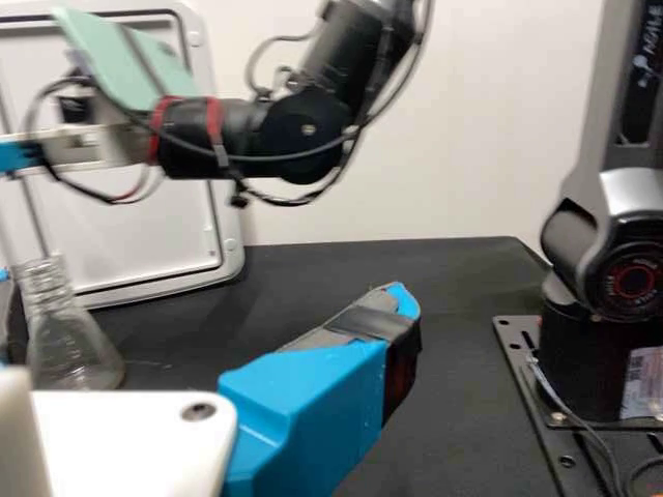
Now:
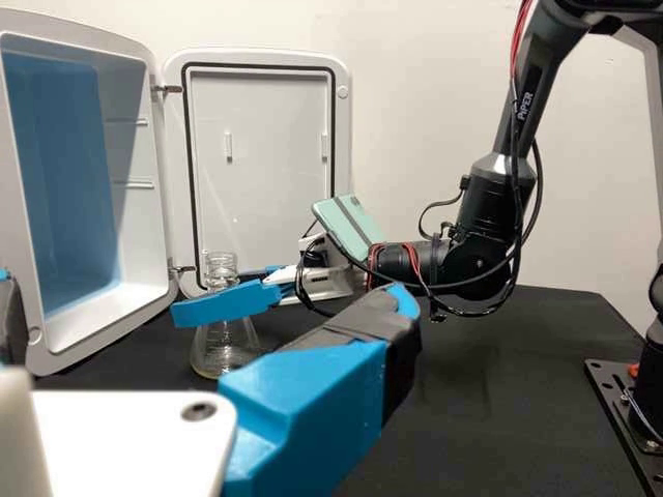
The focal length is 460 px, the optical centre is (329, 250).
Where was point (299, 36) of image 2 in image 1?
out of view
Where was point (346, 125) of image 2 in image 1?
[208, 78]
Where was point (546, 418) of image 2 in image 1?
[448, 396]
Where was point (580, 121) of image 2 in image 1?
[477, 52]
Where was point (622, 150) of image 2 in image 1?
[523, 81]
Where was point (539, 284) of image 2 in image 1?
[454, 234]
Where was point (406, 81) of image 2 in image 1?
[283, 20]
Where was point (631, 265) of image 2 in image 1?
[543, 203]
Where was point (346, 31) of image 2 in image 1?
out of view
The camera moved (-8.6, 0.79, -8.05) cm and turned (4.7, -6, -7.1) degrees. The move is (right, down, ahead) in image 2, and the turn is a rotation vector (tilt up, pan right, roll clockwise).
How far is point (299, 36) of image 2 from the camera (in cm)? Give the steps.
Same point in image 1: out of view, so can't triangulate
Depth ≈ 79.8 cm
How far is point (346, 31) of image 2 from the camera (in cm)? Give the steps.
Same point in image 1: out of view, so can't triangulate
Depth ≈ 78.4 cm
